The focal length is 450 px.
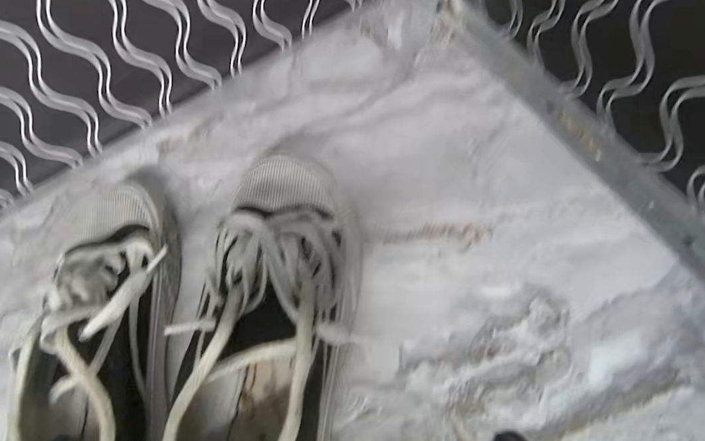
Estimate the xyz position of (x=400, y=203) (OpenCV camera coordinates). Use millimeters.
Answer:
(32, -13, 337)

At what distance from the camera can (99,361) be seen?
0.763ft

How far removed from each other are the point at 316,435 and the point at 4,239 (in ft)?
1.146

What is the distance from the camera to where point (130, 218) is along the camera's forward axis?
36.0 centimetres

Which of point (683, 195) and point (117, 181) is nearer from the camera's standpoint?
point (683, 195)

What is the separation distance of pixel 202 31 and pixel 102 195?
6.67 inches

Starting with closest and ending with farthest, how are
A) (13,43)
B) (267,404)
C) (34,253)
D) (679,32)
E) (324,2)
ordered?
(267,404), (679,32), (13,43), (34,253), (324,2)

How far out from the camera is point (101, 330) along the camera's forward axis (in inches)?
9.55

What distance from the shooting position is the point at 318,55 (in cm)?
42.0

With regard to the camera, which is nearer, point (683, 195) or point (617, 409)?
point (617, 409)

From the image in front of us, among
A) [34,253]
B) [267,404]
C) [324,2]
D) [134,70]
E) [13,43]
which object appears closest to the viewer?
[267,404]

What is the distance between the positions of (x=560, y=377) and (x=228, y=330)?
0.187m

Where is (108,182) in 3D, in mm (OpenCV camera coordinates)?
(-227, -33, 387)

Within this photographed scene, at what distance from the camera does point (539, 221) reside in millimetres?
317

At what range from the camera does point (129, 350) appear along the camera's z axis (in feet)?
0.815

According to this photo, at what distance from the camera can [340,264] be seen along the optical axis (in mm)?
265

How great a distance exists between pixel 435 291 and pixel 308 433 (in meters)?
0.126

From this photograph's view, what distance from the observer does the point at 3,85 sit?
0.348 m

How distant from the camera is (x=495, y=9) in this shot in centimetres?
43.8

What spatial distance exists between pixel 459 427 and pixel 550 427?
47 mm

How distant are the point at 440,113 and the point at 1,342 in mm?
390

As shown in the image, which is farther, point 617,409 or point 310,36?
point 310,36

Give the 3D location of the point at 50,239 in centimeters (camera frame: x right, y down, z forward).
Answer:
(-27.1, 1.6, 36.8)
